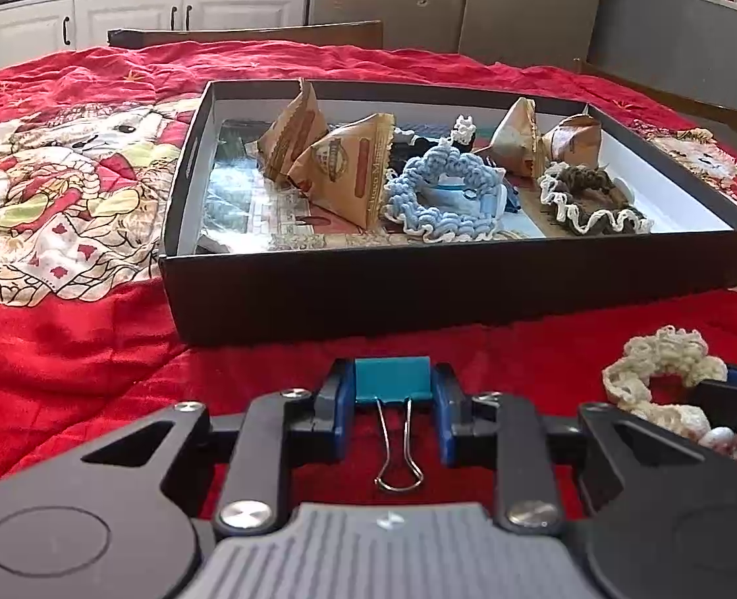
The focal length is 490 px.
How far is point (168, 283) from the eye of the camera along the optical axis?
0.517 feet

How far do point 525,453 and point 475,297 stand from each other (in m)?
0.117

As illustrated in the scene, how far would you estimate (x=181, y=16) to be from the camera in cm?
145.7

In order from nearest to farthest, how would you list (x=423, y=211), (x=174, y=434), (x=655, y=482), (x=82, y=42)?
1. (x=655, y=482)
2. (x=174, y=434)
3. (x=423, y=211)
4. (x=82, y=42)

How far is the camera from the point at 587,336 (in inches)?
7.95

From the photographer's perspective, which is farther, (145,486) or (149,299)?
(149,299)

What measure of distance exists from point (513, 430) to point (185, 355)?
0.431 ft

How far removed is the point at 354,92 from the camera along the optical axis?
33.7 cm

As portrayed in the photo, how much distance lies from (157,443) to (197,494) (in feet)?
0.043

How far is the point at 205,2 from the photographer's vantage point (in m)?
1.444

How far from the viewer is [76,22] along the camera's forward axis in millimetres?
1378

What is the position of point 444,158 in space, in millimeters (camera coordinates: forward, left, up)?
(250, -40, 74)

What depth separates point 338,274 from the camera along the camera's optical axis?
0.169 metres

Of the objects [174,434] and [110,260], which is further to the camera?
[110,260]

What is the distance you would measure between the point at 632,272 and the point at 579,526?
7.12 inches

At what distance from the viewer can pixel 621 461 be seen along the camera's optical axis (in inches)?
2.79

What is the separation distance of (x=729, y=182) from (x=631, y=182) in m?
0.168

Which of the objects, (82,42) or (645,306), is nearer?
(645,306)

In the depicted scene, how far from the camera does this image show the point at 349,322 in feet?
0.606

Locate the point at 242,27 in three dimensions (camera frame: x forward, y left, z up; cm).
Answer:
(151.7, 46.3, 95.6)

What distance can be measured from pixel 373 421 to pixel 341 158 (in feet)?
0.432

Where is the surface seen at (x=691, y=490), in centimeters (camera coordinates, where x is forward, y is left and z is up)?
(5.9, -4.8, -3.1)

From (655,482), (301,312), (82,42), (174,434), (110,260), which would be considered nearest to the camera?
(655,482)
